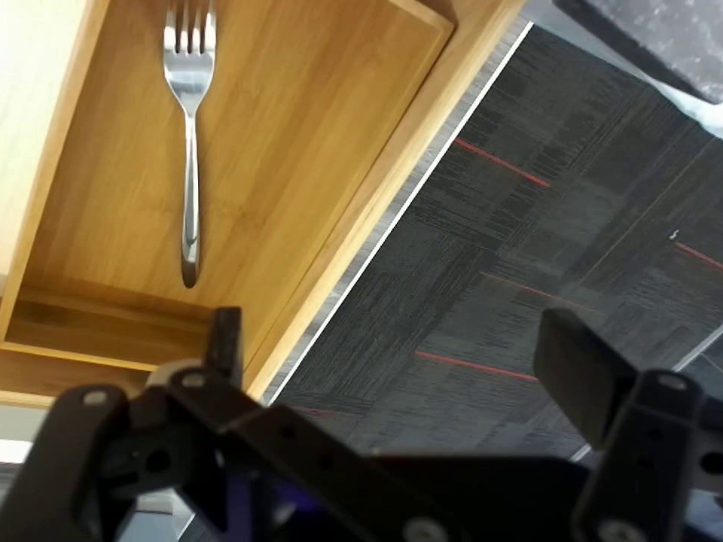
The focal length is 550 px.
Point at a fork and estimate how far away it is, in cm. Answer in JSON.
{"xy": [190, 50], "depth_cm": 29.4}
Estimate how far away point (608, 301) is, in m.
1.817
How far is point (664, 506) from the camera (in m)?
0.073
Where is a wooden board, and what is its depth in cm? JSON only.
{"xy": [324, 62], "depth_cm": 31.8}
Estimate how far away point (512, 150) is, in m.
1.348
